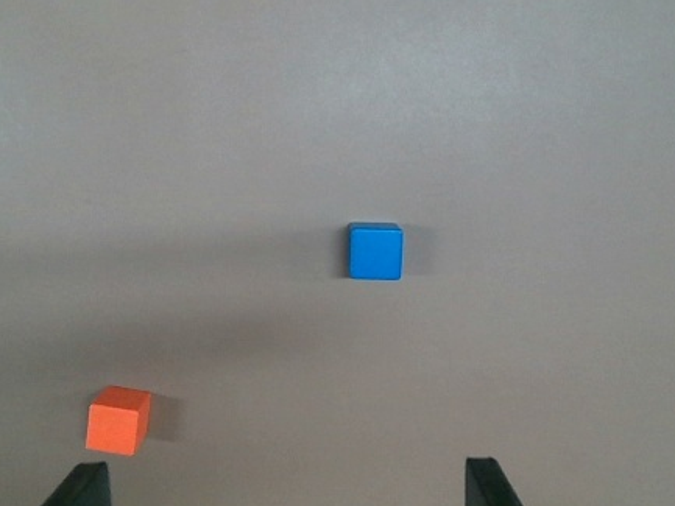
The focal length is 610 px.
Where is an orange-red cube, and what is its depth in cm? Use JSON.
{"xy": [122, 410], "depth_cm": 60.5}
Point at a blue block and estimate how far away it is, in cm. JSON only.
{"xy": [374, 243], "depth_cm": 57.3}
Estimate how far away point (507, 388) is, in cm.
64.9
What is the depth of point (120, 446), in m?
0.61
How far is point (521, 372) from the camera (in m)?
0.65
